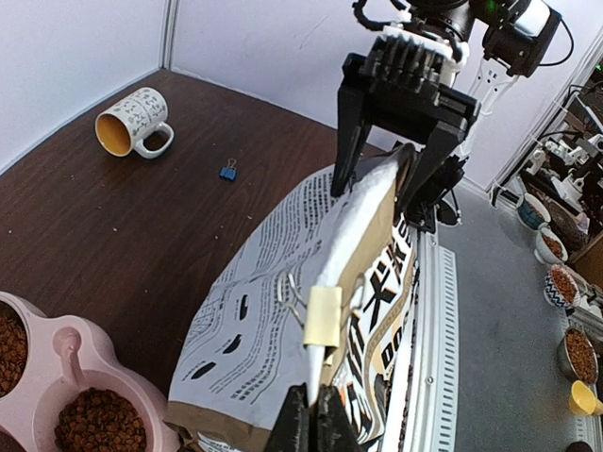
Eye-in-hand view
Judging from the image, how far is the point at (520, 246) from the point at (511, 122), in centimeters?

31.6 cm or so.

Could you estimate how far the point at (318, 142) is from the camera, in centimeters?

Its depth is about 69.9 cm.

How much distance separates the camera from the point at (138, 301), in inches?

Its depth is about 13.7 in.

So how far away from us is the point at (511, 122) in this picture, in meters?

Roughly 0.651 m from the viewpoint.

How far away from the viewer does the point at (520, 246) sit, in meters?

Maybe 0.670 m.

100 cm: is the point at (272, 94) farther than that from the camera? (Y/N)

N

